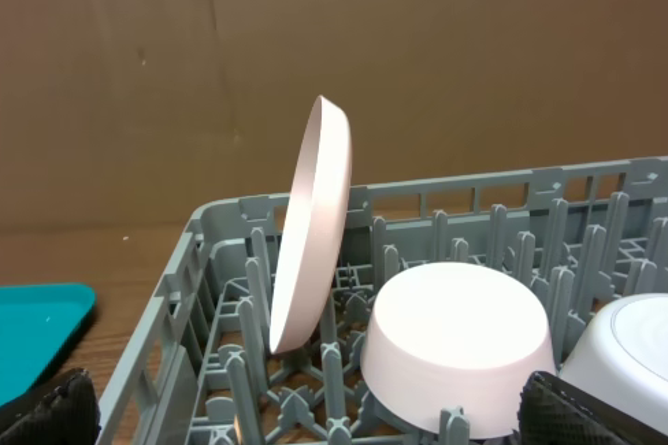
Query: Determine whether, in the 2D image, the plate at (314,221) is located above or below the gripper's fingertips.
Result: above
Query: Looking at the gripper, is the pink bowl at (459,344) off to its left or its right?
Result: right
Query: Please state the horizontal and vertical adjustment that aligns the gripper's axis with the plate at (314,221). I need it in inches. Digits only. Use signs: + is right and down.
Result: [0.1, 0.9]
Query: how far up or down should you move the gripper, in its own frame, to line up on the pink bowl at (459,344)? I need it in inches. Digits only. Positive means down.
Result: 3.3
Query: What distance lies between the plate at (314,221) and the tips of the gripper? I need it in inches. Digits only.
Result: 6.0
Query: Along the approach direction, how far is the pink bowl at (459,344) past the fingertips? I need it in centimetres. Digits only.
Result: 12.1
